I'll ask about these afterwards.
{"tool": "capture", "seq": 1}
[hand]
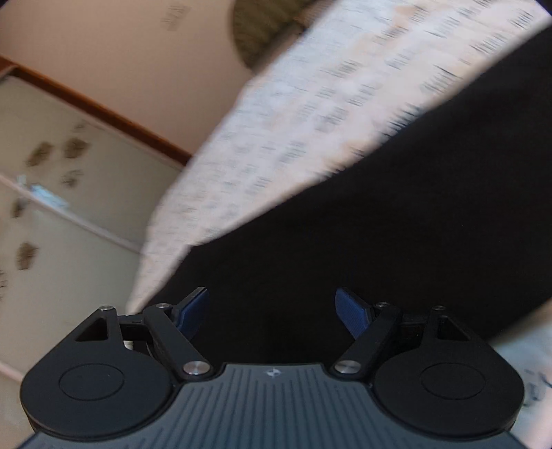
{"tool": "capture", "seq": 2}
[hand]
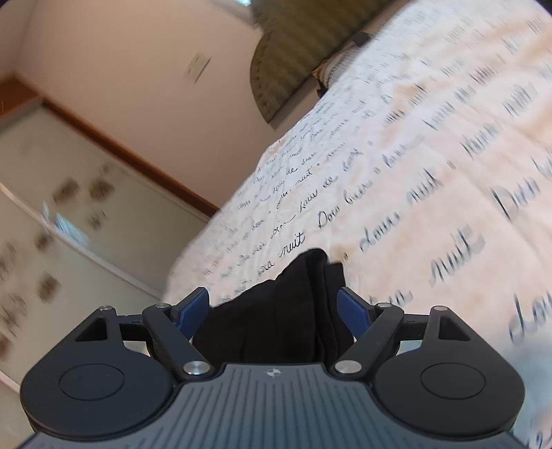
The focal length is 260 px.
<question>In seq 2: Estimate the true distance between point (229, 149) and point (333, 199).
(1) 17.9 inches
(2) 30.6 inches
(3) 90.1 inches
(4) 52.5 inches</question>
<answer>4</answer>
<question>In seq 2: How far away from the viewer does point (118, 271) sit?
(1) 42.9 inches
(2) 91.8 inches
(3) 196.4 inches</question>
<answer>1</answer>
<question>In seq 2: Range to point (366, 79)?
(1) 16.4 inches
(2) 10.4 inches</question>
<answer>1</answer>
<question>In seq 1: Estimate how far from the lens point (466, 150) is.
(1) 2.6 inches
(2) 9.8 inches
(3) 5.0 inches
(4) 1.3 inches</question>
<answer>3</answer>
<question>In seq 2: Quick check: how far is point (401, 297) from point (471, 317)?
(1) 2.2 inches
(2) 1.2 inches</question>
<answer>1</answer>
